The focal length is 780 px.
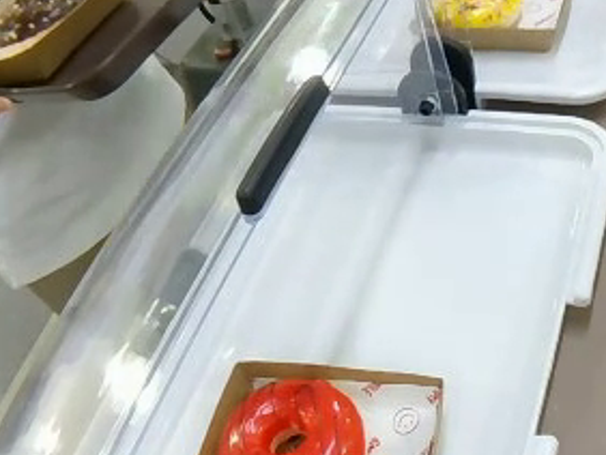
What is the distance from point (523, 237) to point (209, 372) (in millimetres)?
245

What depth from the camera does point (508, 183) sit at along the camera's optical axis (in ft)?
1.92

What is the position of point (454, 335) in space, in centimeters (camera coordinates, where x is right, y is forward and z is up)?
(10.0, 50.7, -7.2)

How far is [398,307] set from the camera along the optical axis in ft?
1.76

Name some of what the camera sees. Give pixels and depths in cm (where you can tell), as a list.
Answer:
- clear hinged lid (157, 307)
- red-iced donut (289, 441): 45.9 cm

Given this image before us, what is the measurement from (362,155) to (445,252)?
13.4 cm

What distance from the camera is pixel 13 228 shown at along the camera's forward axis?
0.81 metres

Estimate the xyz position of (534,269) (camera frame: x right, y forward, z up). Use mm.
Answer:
(160, 524, -29)

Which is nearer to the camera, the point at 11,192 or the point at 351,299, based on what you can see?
the point at 351,299

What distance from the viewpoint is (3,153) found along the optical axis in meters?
0.75

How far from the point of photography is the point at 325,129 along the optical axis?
2.235ft

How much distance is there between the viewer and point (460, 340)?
1.652 feet

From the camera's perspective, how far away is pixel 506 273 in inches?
20.84

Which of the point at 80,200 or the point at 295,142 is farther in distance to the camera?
the point at 80,200

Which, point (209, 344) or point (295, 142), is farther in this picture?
point (209, 344)

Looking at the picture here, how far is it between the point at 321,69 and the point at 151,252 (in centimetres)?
13.6

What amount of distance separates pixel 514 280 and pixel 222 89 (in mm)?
236

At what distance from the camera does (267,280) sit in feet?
1.93
